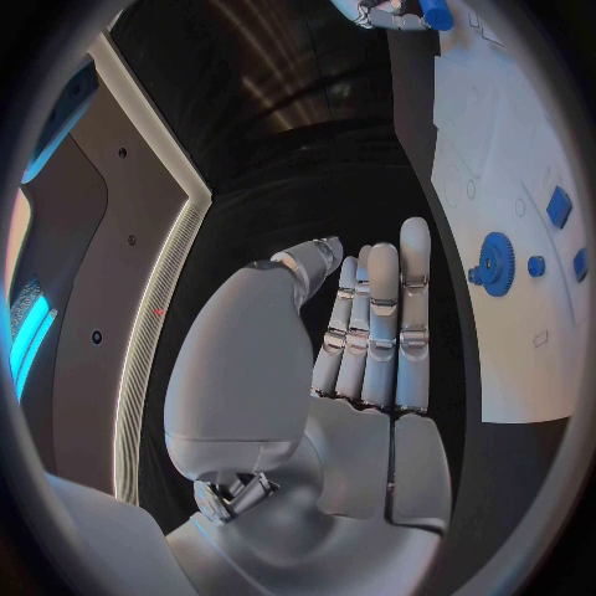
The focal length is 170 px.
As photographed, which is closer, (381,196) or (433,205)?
(433,205)

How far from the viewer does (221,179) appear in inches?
60.00

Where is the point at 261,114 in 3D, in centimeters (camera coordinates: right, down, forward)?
(-31.1, -118.1, 102.6)

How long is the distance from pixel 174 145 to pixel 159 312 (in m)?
1.53

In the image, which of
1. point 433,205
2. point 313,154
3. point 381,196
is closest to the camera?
point 433,205

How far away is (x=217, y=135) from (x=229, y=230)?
2.688 feet

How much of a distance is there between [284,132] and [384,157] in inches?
30.71

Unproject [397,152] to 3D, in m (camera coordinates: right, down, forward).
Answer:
(0.617, -0.742, 0.806)

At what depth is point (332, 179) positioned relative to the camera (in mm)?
948

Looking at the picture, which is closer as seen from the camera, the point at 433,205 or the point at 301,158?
the point at 433,205

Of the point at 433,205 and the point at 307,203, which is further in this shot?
the point at 307,203

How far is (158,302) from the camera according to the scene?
1.30m

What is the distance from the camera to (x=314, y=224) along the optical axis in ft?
2.96

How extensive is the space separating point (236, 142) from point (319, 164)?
835 millimetres

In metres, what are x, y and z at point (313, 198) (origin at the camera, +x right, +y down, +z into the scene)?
(0.082, -0.495, 0.966)

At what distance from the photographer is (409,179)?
28.87 inches

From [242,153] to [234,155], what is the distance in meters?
0.11

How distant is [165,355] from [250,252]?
1108mm

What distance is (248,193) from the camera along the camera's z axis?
128.7 cm

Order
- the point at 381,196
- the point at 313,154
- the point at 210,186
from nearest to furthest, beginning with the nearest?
the point at 381,196 < the point at 313,154 < the point at 210,186

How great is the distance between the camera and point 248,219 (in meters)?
1.17

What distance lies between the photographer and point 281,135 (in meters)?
1.12

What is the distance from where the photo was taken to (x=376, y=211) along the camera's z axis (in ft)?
2.52
